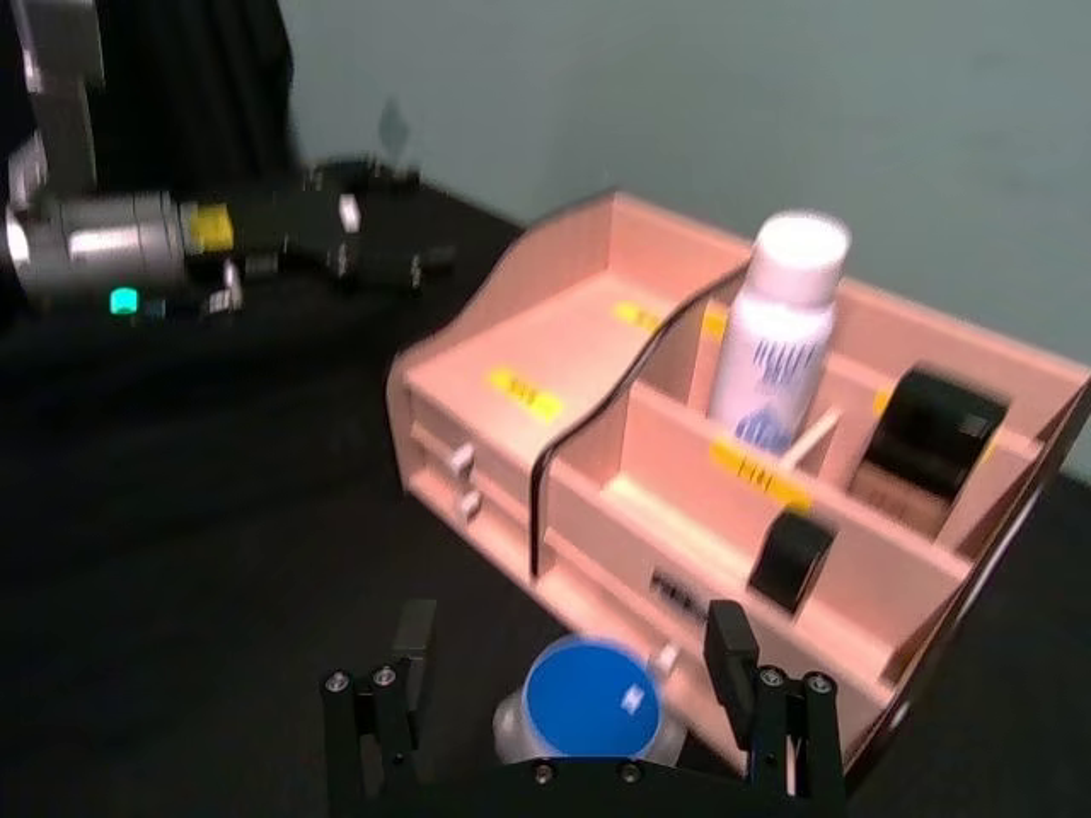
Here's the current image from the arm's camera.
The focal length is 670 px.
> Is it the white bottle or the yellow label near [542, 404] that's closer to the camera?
white bottle
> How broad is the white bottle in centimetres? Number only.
4.0
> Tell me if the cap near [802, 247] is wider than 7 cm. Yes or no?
no
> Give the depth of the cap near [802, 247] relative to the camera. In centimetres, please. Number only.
26.1
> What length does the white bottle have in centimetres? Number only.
10.3
